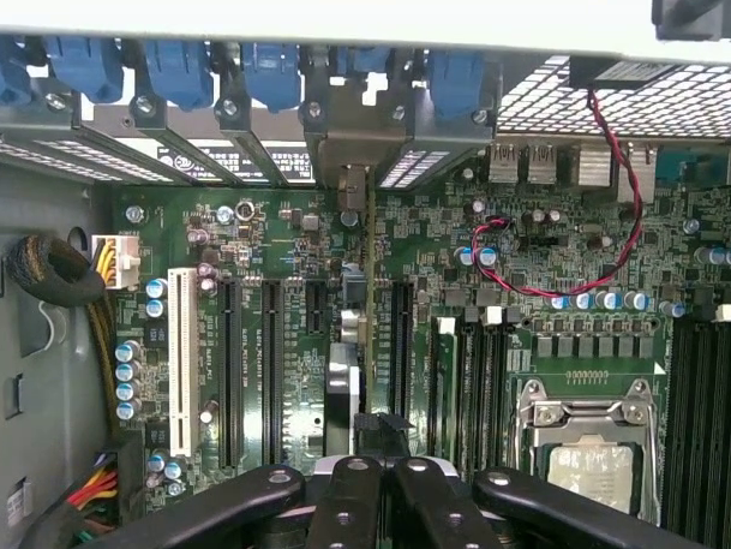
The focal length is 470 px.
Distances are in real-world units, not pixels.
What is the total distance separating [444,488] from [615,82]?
9.1 centimetres

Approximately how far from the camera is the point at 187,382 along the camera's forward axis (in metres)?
0.213

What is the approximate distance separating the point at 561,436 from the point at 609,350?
1.92 inches

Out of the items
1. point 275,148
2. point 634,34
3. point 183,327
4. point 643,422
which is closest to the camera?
point 634,34

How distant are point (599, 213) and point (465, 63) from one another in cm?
16.2

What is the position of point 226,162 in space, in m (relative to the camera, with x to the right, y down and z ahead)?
(-0.050, -0.040, 0.169)

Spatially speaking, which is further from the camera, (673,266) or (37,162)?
(673,266)

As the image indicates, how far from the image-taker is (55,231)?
0.606ft

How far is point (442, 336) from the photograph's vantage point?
21.7 centimetres

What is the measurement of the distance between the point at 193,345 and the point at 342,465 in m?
0.134

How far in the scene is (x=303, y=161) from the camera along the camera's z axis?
16.7 cm

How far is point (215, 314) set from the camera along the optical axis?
0.222 metres

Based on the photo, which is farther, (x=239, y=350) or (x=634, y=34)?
(x=239, y=350)

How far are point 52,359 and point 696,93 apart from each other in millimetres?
243

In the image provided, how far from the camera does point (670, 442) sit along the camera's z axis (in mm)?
241

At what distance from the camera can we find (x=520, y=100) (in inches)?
5.96

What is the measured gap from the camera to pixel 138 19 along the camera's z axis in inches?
2.80

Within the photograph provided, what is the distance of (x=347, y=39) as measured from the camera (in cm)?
7.4

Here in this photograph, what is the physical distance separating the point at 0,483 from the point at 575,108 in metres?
0.232

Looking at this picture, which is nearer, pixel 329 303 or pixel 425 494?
pixel 425 494

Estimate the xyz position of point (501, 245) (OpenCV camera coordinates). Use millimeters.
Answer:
(65, -14, 230)

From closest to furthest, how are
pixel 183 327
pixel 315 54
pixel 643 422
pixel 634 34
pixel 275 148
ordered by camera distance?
pixel 634 34, pixel 315 54, pixel 275 148, pixel 183 327, pixel 643 422

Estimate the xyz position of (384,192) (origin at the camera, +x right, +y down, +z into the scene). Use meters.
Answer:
(0.009, -0.039, 0.226)
